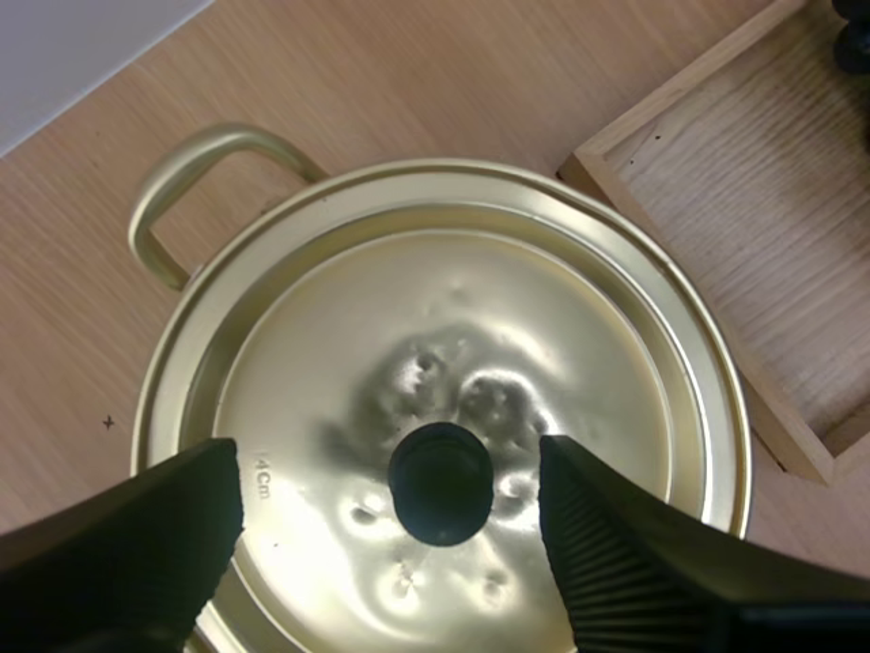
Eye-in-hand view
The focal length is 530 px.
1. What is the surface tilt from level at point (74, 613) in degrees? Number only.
86
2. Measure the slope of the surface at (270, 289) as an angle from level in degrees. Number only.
36
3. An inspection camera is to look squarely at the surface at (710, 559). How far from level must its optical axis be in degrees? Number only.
1
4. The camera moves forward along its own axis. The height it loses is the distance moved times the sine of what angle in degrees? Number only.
88
